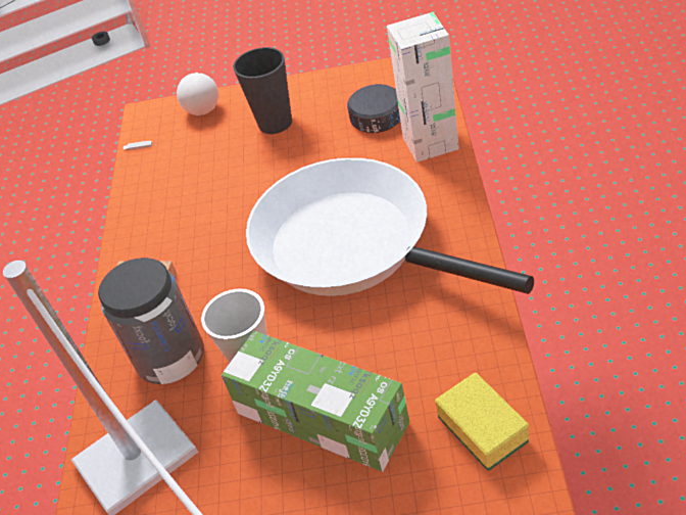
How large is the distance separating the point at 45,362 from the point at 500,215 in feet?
3.697

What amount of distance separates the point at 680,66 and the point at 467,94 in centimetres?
59.2

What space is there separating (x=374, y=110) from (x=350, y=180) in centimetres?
13.9

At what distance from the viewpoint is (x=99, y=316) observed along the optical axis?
3.825ft

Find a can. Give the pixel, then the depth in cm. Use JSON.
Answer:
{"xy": [374, 108], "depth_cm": 132.0}

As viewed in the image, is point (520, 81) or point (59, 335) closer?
point (59, 335)

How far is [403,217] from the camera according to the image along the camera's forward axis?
119.4 centimetres

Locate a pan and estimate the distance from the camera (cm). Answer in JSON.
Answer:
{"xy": [351, 230], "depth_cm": 119.3}

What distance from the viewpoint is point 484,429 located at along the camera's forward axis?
913 mm

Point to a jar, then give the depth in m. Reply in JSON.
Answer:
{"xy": [151, 320], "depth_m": 0.984}

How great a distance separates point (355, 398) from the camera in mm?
916

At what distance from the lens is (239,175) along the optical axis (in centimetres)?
131.9

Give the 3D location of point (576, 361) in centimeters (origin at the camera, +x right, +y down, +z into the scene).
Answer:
(48.3, 21.4, 180.2)

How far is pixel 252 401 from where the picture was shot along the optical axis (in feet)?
3.196

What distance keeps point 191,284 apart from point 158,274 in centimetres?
18.0

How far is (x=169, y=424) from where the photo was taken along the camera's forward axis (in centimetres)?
100.9

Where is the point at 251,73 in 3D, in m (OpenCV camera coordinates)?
(-0.141, -0.284, 1.356)

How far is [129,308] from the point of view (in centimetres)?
97.1

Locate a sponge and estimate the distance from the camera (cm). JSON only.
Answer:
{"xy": [482, 421], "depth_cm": 92.0}

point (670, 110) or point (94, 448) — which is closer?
point (94, 448)

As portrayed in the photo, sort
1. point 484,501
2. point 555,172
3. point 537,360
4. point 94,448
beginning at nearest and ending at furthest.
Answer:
point 484,501 → point 94,448 → point 537,360 → point 555,172
